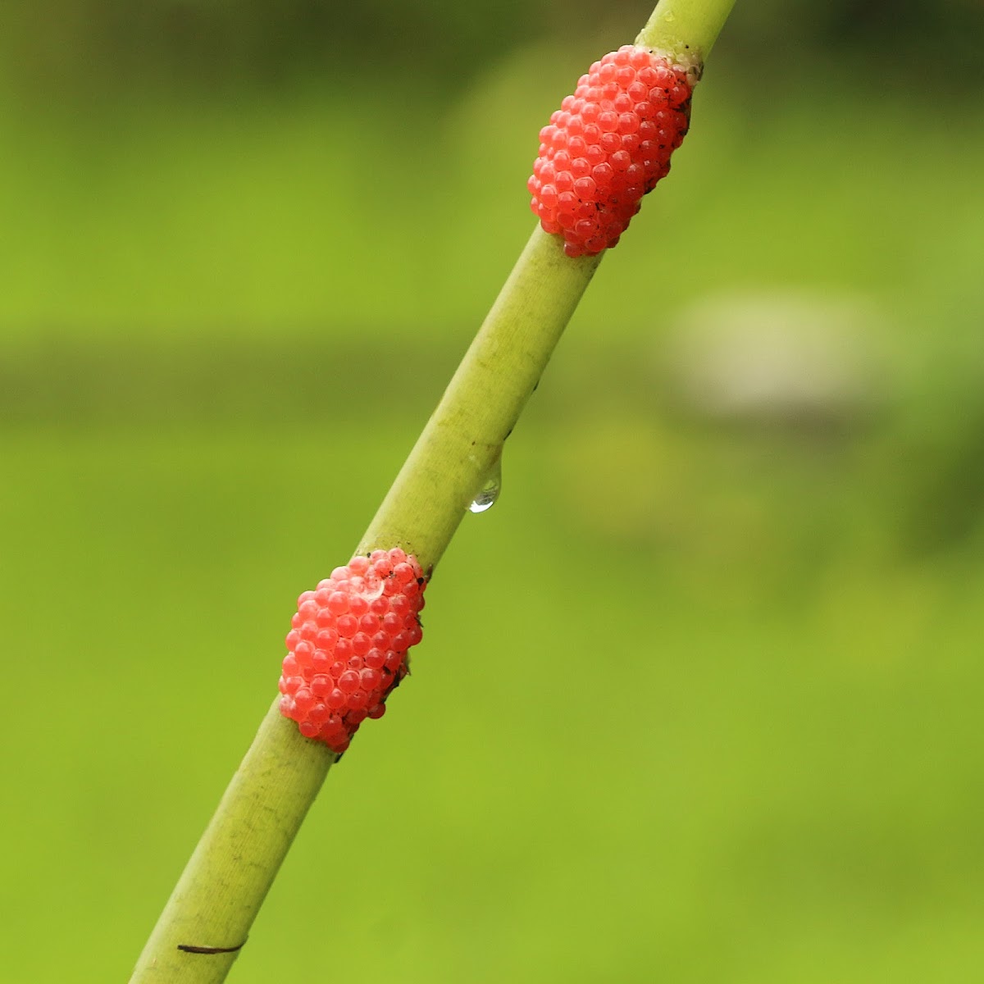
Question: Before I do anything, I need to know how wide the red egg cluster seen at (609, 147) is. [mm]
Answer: 18 mm.

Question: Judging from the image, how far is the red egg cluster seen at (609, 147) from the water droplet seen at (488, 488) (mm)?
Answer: 51 mm.

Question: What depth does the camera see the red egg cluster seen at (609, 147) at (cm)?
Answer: 28.3 cm.

